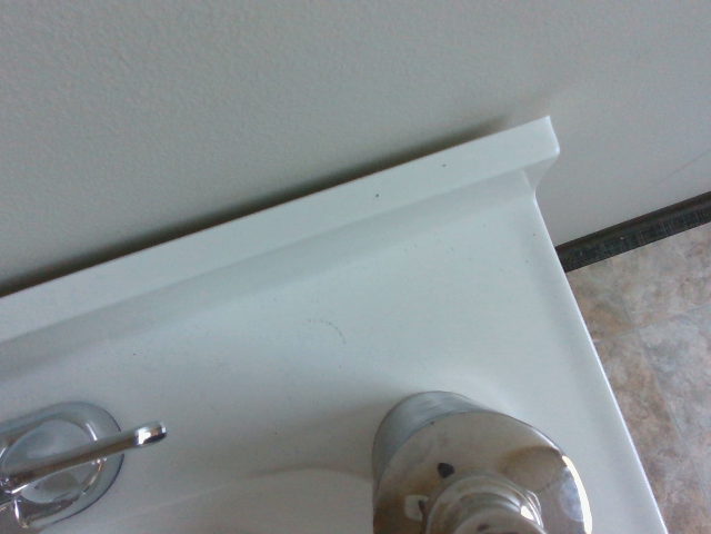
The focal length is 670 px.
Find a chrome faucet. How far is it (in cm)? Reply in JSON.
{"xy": [46, 478], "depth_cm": 28.8}
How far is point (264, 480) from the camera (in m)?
0.33
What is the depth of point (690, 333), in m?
1.22
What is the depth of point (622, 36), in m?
0.25
